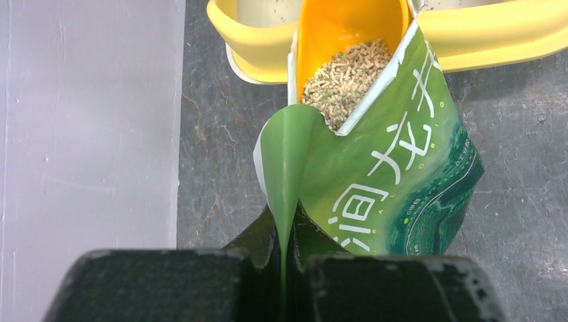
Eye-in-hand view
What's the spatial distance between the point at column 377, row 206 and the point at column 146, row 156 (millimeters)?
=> Roughly 444 mm
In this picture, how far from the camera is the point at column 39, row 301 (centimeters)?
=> Roughly 38.0 cm
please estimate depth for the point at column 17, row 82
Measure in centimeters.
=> Roughly 35.3 cm
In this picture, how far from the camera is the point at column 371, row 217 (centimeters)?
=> Roughly 16.9 cm
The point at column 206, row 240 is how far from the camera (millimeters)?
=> Roughly 499 mm
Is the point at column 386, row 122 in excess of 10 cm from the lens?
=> Yes
